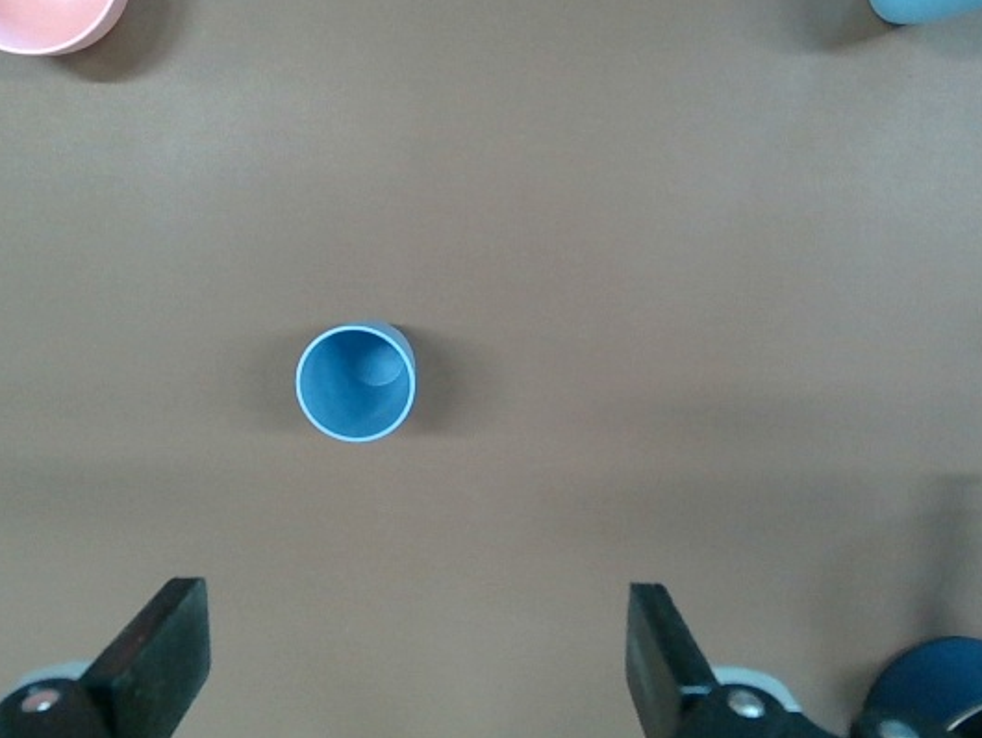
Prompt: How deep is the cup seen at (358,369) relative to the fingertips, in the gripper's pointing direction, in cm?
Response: 41.0 cm

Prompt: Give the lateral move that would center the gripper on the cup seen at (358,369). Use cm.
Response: 7.5 cm left

